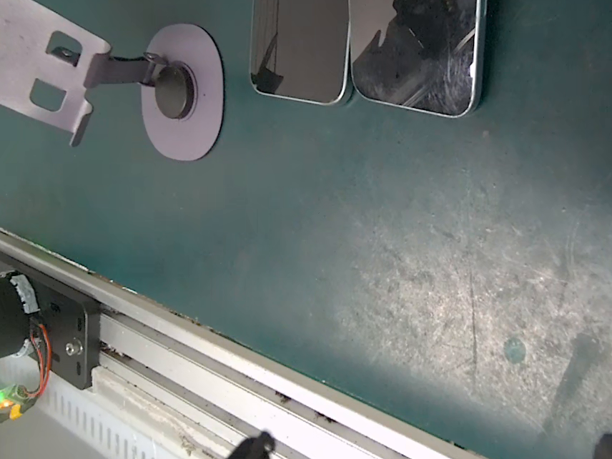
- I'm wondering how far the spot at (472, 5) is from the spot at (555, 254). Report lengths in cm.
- approx. 11cm
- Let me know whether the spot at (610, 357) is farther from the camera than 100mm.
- yes
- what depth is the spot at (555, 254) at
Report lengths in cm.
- approx. 19cm
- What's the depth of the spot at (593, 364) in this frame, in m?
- approx. 0.19m
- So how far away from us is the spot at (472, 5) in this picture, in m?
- approx. 0.19m
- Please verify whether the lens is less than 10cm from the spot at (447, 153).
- no
